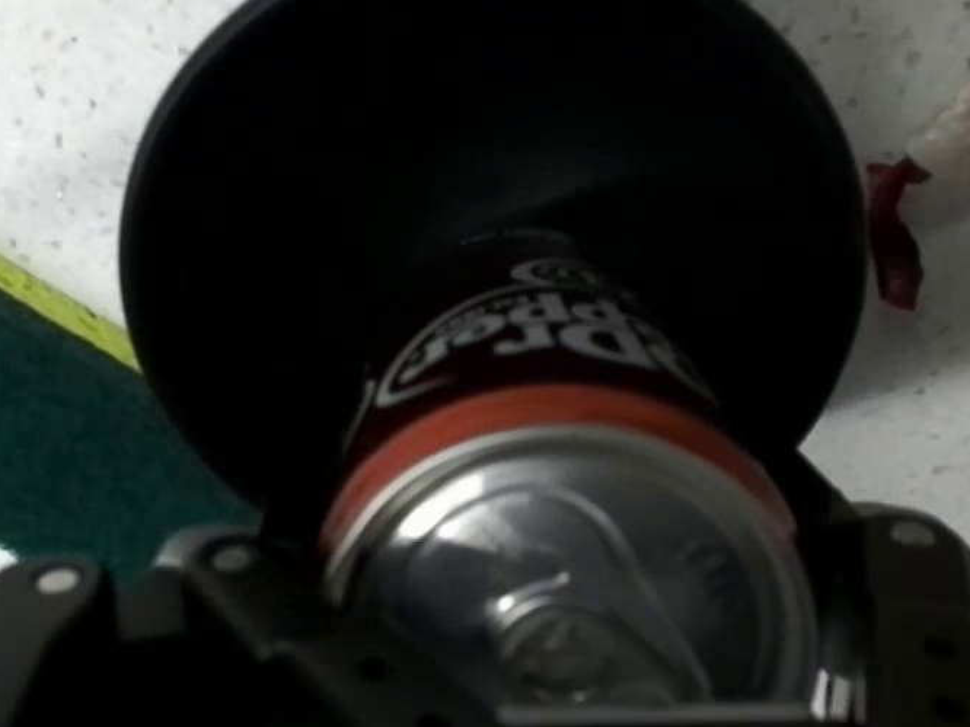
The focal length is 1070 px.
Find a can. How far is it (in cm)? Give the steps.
Location: (555, 528)
Opposite edges: (345, 464), (763, 470)
Size in pixels = sqrt((763 - 345)**2 + (470 - 464)**2) = 418 px
True size ~ 5.1 cm
Depth = focal length * true size / size in pixels = 1070 * 5.1 / 418 = 13.1 cm
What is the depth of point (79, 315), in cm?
25.4
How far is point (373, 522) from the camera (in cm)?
12.7
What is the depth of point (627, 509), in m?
0.12
